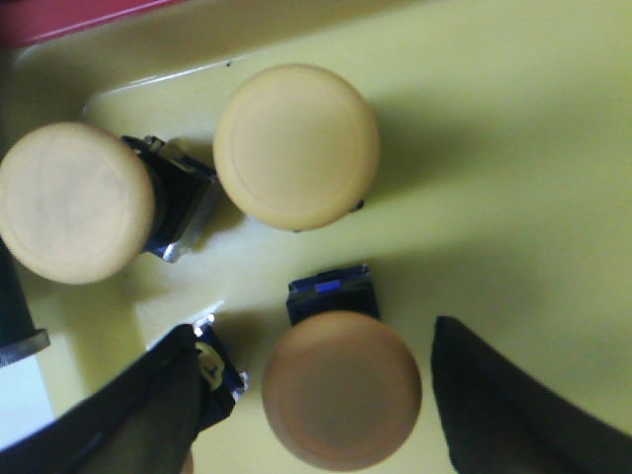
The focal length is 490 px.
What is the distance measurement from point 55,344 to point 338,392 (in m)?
0.107

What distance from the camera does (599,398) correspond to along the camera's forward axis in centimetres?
19.2

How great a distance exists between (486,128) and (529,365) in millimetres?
94

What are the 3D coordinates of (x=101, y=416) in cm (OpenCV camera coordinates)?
(-3.3, 2.9, 7.6)

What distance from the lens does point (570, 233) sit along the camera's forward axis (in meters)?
0.188

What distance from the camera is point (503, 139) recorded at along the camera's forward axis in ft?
0.612

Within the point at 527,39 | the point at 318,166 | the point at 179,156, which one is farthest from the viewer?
the point at 527,39

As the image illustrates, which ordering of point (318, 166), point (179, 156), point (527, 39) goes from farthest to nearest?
point (527, 39) → point (179, 156) → point (318, 166)

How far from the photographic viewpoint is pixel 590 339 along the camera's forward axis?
19.1cm

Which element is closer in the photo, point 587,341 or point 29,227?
point 29,227

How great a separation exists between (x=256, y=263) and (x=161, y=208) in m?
0.056

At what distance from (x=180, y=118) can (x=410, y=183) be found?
0.093 meters

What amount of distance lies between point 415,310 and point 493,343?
1.29 inches

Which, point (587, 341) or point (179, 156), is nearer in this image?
point (179, 156)

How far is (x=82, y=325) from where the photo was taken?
17.5 cm

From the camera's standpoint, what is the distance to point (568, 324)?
19.0 cm

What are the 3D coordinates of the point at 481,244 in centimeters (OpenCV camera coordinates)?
(6.5, 0.7, 19.0)

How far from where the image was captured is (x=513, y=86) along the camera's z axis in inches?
7.30

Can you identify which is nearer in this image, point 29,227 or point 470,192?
point 29,227

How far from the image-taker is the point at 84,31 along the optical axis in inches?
6.25

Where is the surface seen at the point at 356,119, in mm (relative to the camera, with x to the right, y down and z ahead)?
(10, -25, 113)

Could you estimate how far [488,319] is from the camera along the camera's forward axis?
0.191 meters

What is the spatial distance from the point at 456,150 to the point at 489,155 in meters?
0.013
